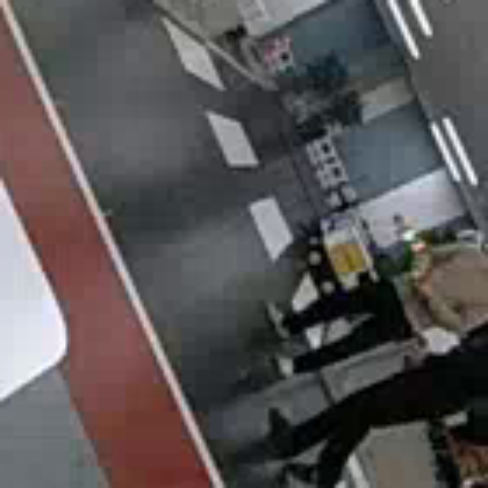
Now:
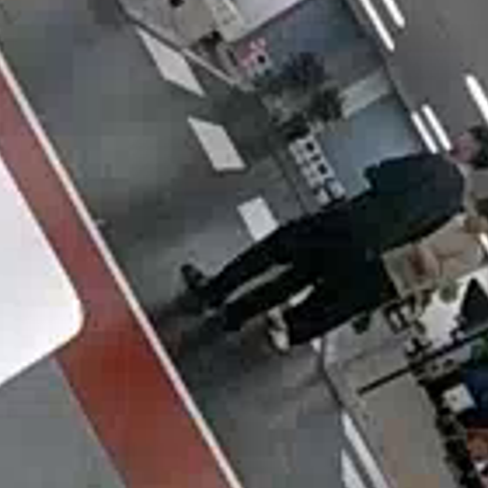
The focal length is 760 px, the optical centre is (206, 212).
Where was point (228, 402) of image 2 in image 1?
[221, 402]
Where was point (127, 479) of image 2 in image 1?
[111, 476]
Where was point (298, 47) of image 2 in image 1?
[322, 47]
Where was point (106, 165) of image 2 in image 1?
[118, 154]
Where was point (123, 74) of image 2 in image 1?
[146, 62]
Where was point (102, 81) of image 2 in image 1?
[122, 68]
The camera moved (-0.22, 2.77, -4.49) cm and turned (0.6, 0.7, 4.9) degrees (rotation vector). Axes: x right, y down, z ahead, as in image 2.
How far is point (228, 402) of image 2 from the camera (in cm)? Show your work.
In image 1: (221, 402)
Lens distortion: small
With the camera's turn undone = (221, 402) rotated by (-0.6, -0.7, -4.9) degrees = (228, 409)
Parallax in y = 409 − 402 = 7 px, too small to triangulate
Estimated depth ≈ 373.3 cm
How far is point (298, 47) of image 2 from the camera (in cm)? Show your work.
In image 1: (322, 47)
Lens distortion: small
With the camera's turn undone = (322, 47) rotated by (-0.6, -0.7, -4.9) degrees = (298, 47)
Parallax in x = 298 − 298 = 0 px, too small to triangulate
Estimated depth ≈ 1222.8 cm
